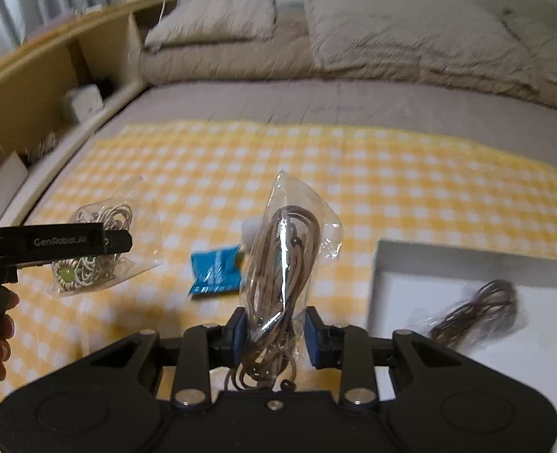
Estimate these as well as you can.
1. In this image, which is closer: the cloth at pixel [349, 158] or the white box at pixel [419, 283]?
the white box
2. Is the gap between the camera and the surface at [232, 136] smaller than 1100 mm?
yes
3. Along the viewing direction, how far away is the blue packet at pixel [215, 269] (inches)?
roughly 11.8 in
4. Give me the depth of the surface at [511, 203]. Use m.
roughly 0.323 m
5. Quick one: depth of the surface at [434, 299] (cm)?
roughly 25.2 cm
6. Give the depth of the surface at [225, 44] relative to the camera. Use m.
roughly 0.685 m
